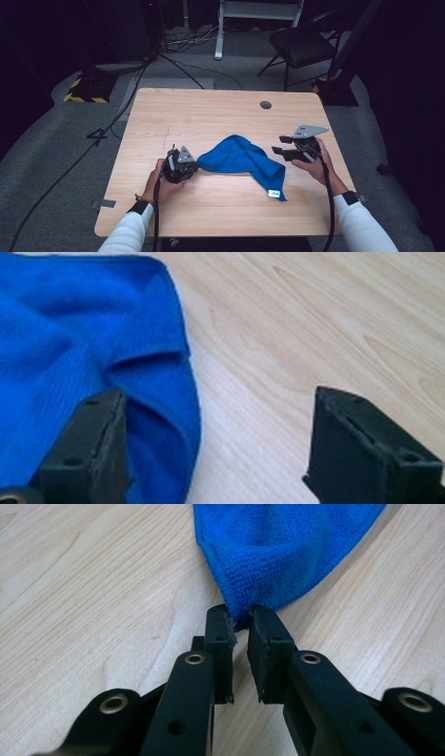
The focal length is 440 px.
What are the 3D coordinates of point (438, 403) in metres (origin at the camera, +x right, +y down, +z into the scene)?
(0.116, 0.014, 0.249)

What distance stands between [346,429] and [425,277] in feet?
0.888

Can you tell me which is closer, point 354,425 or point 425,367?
point 354,425

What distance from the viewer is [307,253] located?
0.316 m

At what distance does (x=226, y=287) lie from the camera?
282mm

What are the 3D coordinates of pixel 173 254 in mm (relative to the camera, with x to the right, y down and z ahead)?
(-33, -82, 295)

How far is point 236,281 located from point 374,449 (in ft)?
0.735

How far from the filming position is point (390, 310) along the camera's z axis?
0.291 m

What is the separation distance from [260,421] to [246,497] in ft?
0.136

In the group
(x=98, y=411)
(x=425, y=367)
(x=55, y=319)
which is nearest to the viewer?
(x=98, y=411)

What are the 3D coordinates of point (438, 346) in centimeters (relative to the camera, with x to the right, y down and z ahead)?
(12.8, -1.9, 27.7)

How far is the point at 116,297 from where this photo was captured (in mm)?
248

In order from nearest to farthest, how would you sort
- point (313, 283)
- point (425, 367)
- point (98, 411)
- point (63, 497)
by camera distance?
point (63, 497)
point (98, 411)
point (425, 367)
point (313, 283)

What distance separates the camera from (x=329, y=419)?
94 millimetres

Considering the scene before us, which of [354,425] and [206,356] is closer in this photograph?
[354,425]

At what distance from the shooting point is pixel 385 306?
0.293m

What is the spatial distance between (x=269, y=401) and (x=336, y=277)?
118mm

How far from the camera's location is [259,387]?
0.778ft

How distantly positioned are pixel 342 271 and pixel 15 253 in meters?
0.213

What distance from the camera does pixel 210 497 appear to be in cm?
19.5

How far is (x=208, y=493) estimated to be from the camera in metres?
0.196

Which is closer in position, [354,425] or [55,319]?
[354,425]

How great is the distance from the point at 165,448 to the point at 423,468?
13.5 centimetres
